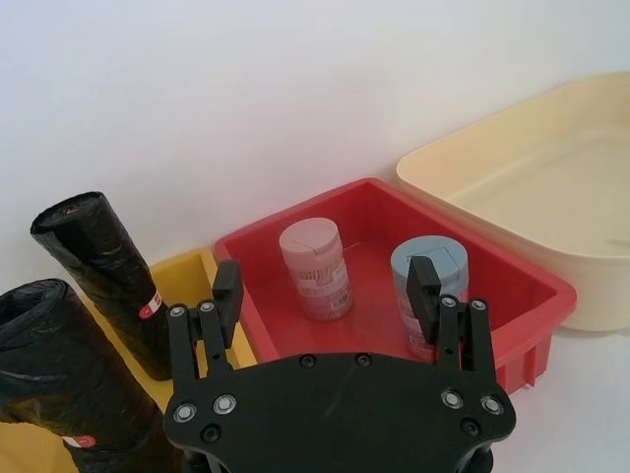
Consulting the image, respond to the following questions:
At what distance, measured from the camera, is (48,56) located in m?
0.270

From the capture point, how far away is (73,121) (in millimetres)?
288

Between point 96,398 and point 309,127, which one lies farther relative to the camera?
point 309,127

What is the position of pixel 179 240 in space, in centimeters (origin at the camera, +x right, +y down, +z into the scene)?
(-12.3, 0.4, 35.3)

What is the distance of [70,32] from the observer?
271mm

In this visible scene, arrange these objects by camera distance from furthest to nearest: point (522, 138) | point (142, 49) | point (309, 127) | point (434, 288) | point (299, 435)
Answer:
point (522, 138) > point (309, 127) > point (142, 49) > point (434, 288) > point (299, 435)

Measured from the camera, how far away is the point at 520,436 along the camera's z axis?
0.231 m

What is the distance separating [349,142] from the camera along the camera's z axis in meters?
0.410

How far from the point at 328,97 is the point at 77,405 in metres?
0.322

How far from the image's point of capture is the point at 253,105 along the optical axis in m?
0.350

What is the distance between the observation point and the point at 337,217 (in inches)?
16.54

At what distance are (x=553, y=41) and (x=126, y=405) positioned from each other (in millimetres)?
594

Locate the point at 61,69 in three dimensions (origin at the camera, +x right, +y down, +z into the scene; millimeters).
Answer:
(-182, -120, 276)

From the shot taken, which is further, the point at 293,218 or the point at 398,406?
the point at 293,218

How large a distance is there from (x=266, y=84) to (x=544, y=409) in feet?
1.082

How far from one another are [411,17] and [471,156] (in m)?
0.181

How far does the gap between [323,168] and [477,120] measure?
0.229m

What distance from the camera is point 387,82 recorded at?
409 millimetres

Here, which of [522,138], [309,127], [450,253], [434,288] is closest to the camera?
[434,288]

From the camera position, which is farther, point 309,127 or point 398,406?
point 309,127

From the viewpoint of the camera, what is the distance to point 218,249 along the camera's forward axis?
36.3 cm

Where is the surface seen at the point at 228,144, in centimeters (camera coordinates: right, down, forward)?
(-7.7, -8.3, 35.0)

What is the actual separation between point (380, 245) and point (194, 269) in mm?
195
